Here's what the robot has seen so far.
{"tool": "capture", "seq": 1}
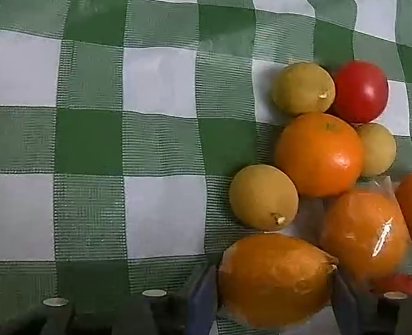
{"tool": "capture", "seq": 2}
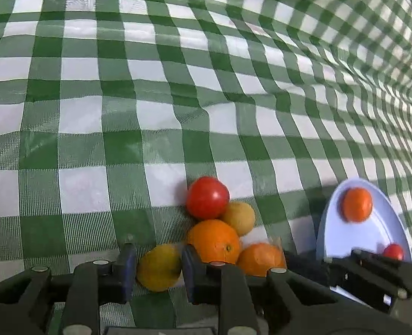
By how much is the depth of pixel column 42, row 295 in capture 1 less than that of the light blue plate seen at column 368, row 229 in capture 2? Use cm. 13.6cm
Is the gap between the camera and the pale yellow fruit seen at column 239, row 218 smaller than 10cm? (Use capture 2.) no
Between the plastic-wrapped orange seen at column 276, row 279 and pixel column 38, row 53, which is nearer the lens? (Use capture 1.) the plastic-wrapped orange seen at column 276, row 279
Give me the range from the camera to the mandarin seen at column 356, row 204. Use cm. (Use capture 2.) ~25.8cm
